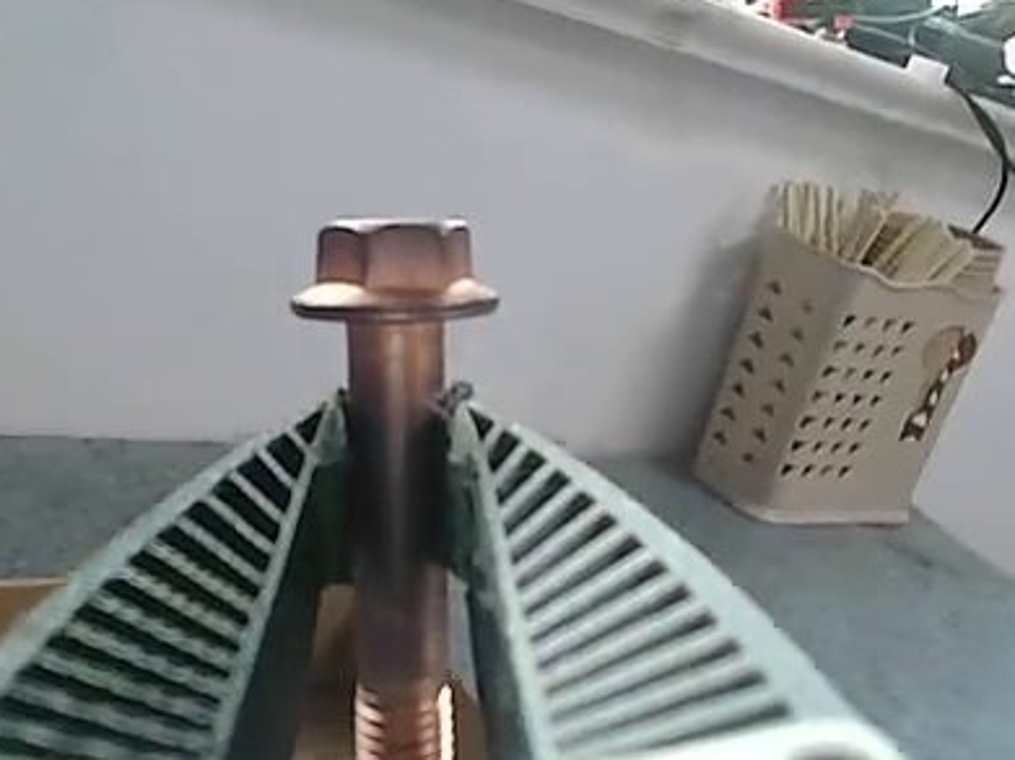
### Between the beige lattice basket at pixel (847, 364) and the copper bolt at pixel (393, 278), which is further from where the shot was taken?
the beige lattice basket

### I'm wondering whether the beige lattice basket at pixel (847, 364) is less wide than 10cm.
no

